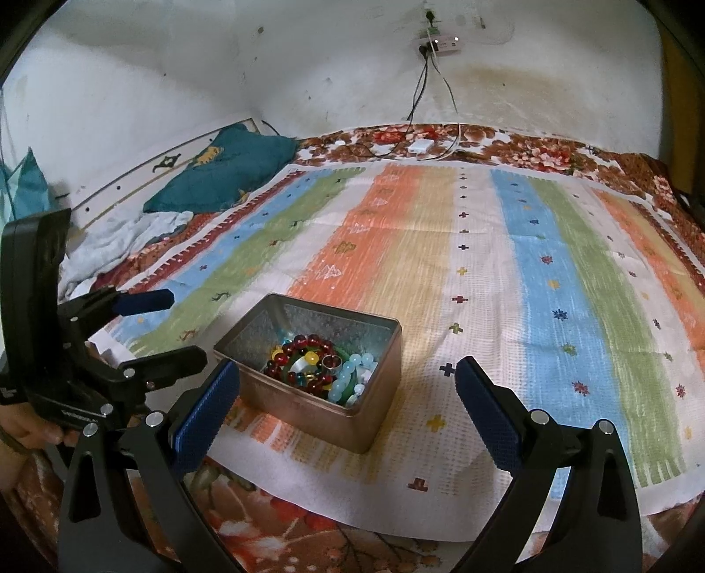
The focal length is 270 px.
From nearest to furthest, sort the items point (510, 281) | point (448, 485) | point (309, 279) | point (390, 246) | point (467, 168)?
point (448, 485) → point (510, 281) → point (309, 279) → point (390, 246) → point (467, 168)

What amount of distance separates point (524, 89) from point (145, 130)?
1487mm

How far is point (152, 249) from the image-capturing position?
0.579 metres

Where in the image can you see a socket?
(440, 42)

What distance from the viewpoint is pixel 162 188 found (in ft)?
2.496

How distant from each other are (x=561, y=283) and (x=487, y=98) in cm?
91.8

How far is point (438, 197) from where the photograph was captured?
0.556 meters

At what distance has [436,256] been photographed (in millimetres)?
387

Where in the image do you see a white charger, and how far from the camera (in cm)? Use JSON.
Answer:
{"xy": [420, 146], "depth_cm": 88.1}

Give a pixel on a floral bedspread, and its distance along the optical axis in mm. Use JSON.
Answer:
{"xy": [528, 149], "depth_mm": 720}

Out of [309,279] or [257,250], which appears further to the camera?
[257,250]

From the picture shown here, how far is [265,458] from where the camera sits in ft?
0.616

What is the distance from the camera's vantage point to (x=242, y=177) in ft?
2.570

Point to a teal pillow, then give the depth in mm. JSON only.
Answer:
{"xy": [229, 172], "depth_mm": 779}

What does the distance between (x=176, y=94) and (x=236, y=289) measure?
107.5 cm

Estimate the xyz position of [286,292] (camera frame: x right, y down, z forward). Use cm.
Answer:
(-9.1, 0.5, 37.3)

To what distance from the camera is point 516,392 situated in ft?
0.643

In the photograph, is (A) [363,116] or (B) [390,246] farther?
(A) [363,116]

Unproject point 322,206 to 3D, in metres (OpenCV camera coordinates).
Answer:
(-0.067, -0.188, 0.601)

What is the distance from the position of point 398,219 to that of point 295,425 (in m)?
0.406

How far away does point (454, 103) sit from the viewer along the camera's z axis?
2.786ft

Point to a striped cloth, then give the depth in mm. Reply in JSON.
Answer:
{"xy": [484, 273], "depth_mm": 340}
